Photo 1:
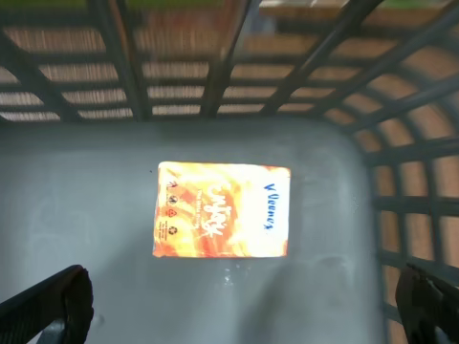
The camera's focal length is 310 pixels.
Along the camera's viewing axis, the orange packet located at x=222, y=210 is 177 mm out.
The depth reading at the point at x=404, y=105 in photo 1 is 149 mm.
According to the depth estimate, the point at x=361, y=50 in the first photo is 120 mm from the camera.
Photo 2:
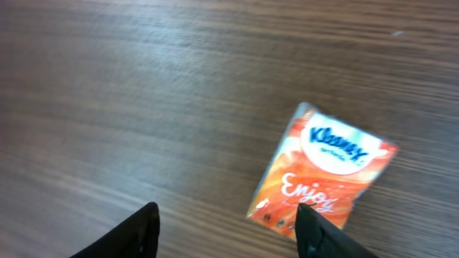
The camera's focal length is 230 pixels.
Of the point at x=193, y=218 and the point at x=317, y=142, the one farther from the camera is the point at x=193, y=218.
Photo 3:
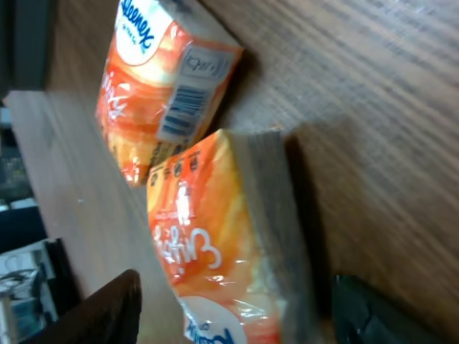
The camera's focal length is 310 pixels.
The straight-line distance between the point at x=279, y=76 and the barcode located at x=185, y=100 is 35 mm.
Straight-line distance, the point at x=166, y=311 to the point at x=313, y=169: 142 mm.
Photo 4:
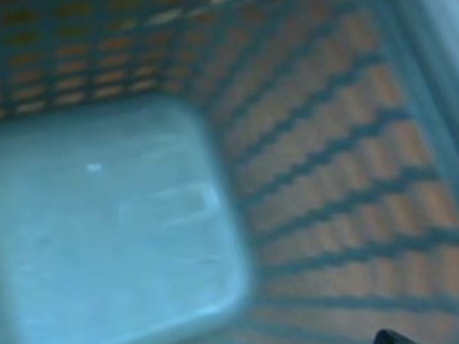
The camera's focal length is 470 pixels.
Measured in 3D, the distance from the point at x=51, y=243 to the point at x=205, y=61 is 205 mm.
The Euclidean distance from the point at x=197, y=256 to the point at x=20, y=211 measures 162 mm.
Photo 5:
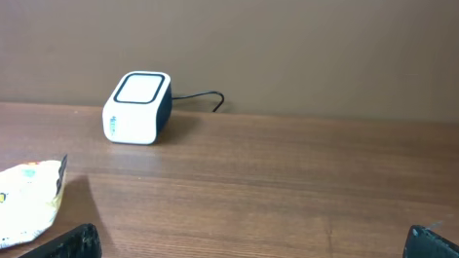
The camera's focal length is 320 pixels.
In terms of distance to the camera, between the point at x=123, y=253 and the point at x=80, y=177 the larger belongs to the point at x=80, y=177.
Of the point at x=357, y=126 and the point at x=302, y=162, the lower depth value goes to the point at x=302, y=162.
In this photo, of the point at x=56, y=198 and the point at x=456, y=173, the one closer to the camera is the point at x=56, y=198.
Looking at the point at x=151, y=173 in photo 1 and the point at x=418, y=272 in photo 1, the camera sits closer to the point at x=418, y=272 in photo 1.
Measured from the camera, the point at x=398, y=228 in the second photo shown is 143 mm away.
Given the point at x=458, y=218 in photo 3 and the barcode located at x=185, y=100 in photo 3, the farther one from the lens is the barcode located at x=185, y=100 in photo 3.
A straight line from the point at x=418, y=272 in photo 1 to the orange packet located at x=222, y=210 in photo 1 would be 110 mm long.
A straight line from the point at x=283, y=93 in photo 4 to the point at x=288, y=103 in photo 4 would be 8 mm long.
